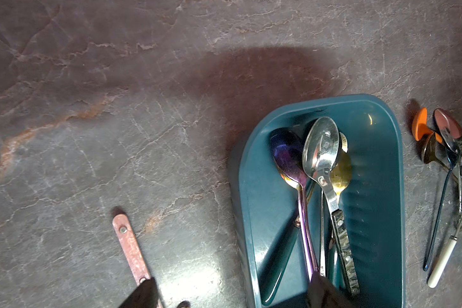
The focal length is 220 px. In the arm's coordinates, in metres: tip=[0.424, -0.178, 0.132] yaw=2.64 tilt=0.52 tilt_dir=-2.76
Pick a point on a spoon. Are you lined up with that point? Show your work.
Spoon: pixel (286, 146)
Going straight down, the gripper lands at: (192, 214)
Offset right in the picture ≈ 0.094 m
Offset up in the picture ≈ 0.060 m
Picture right, in the arm's axes = (cos(yaw), sin(yaw)) = (cos(2.64), sin(2.64)) = (-0.877, 0.481)
Picture up, in the arm's axes = (-sin(yaw), cos(yaw)) = (-0.481, -0.877)
Move = offset right × picture right + offset up × picture up = 0.094 × (-0.877, 0.481) + 0.060 × (-0.481, -0.877) = (-0.111, -0.007) m
Goal = tip + move = (0.424, -0.178) + (-0.111, -0.007) = (0.313, -0.185) m
Distance to move = √((-0.111)² + (-0.007)²) = 0.111 m
Lined up (within 0.02 m)? 0.111 ≥ 0.02, so no
